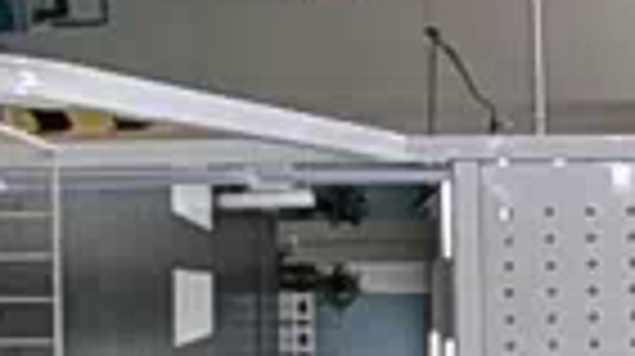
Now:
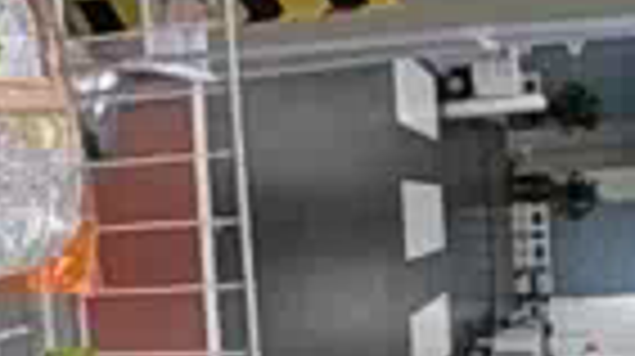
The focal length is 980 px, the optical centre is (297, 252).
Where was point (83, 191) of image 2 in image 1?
out of view
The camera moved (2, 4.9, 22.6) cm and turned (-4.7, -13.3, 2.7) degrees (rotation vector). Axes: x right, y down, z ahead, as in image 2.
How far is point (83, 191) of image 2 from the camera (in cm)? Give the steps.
In image 1: out of view, so can't triangulate
Depth by eye ≈ 36.4 cm
